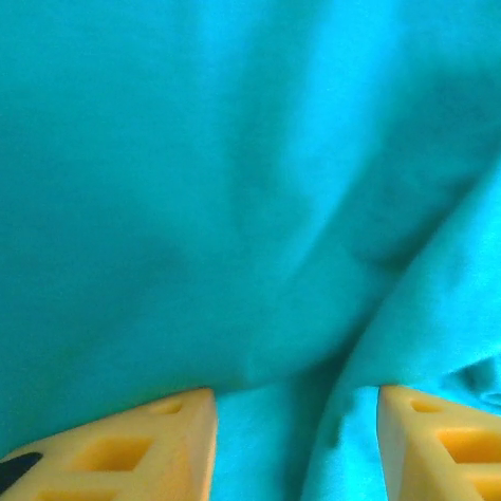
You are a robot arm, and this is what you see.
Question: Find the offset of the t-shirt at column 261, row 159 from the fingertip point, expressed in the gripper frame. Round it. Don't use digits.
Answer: Left by one centimetre, up by five centimetres, forward by one centimetre

